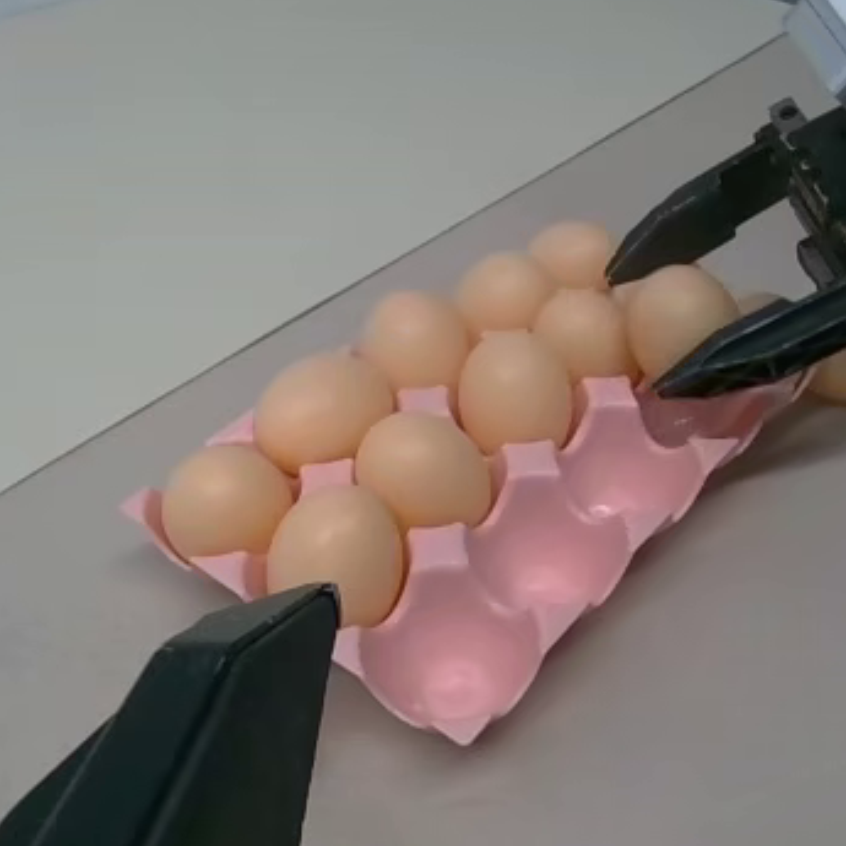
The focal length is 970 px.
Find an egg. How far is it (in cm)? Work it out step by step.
Pixel: (682, 315)
Opposite edges: (629, 340), (713, 277)
Apparent size = sqrt((713 - 629)^2 + (340 - 277)^2) = 105 px
Physical size: about 3.7 cm
Depth = focal length * physical size / apparent size = 970 * 3.7 / 105 = 34.2 cm
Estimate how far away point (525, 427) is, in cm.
30.8
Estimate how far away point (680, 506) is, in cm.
30.5
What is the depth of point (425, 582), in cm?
26.9
